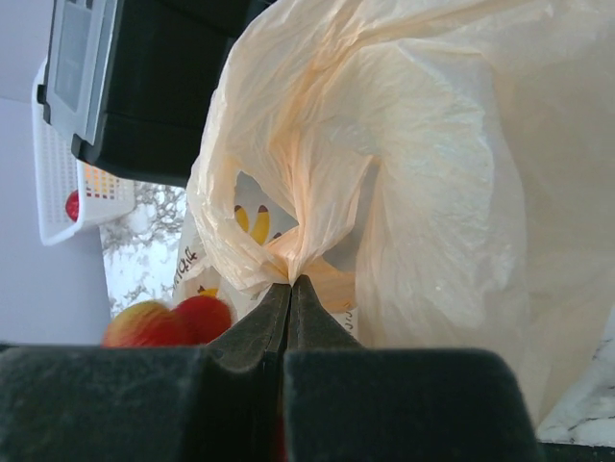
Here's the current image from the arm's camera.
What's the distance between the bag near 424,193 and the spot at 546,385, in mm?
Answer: 184 mm
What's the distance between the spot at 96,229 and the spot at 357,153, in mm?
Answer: 884 mm
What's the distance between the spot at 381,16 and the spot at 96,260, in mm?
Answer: 887 mm
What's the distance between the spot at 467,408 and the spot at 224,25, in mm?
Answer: 299 mm
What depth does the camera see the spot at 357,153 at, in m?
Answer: 0.163 m
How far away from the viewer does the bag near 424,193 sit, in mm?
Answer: 171 mm
